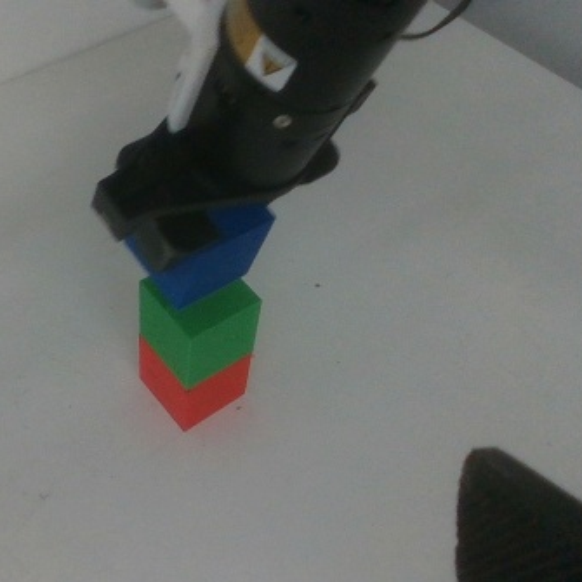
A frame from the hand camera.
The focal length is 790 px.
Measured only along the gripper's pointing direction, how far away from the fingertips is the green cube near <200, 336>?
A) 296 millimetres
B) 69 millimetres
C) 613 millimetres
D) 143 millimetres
A)
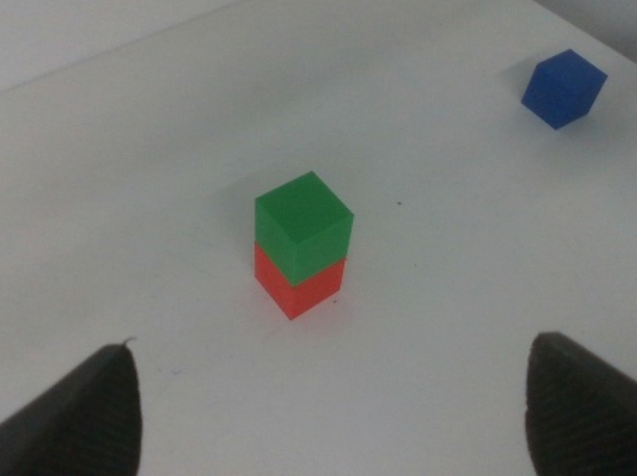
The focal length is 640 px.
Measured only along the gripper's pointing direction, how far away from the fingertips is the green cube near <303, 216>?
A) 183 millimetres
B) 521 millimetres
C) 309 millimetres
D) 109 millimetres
C)
